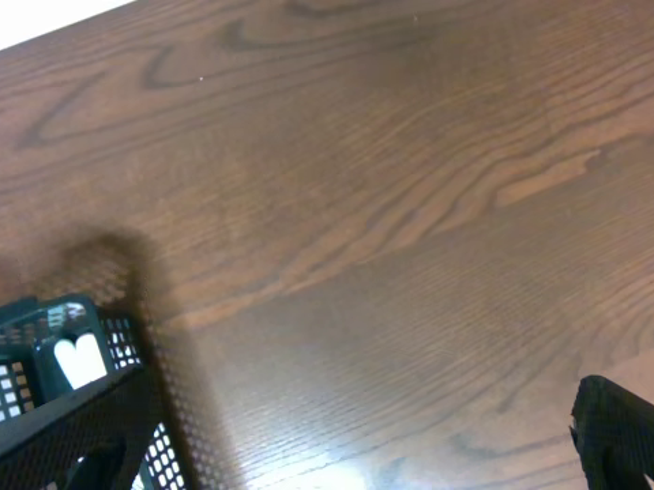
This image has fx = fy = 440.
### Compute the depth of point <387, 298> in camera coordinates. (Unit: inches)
Depth: 16.6 in.

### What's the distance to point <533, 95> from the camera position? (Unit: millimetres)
Roughly 433 mm from the viewpoint.

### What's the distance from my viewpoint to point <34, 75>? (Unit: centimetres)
48.3 cm, roughly.

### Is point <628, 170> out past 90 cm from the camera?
no

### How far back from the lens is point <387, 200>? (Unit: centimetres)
Around 43.4 cm.

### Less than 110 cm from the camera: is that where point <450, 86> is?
yes

